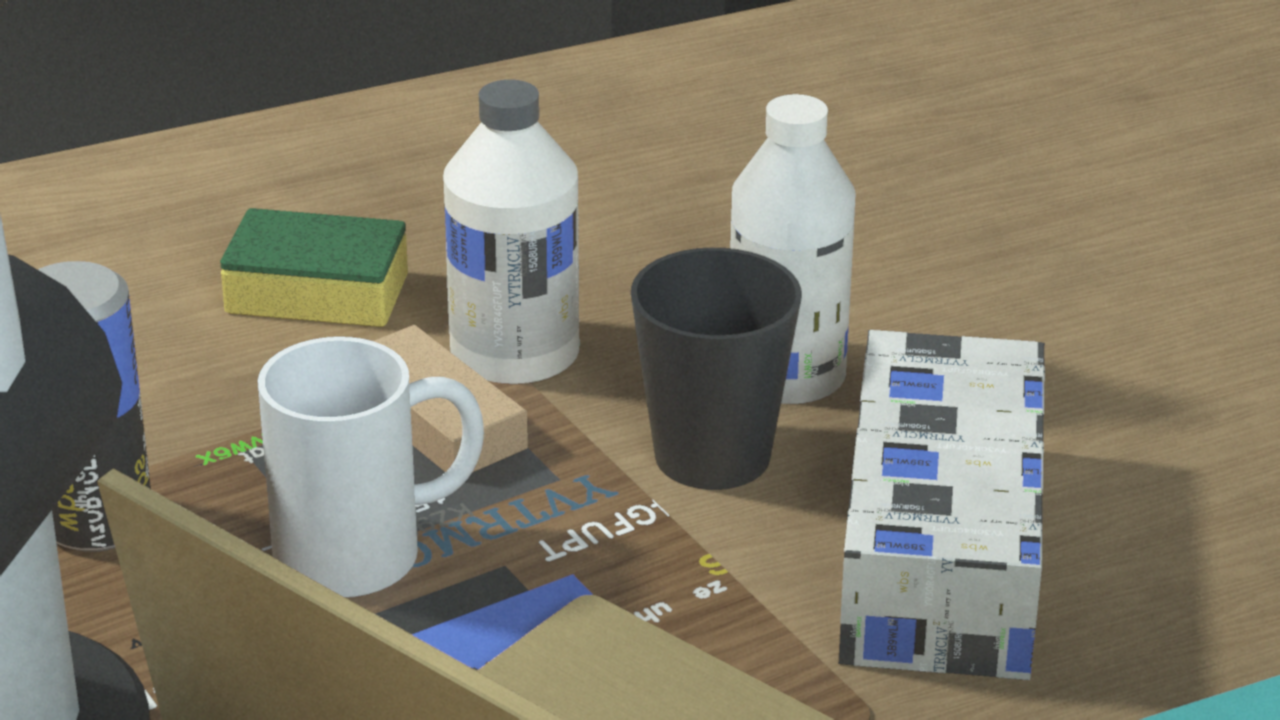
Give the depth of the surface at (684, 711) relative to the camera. Close to 4.1 feet.
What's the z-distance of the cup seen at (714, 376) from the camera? Around 4.4 feet.
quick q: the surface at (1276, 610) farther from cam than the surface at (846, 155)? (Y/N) N
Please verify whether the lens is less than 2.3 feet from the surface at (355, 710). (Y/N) N
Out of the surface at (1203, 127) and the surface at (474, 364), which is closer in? The surface at (474, 364) is the nearer one.
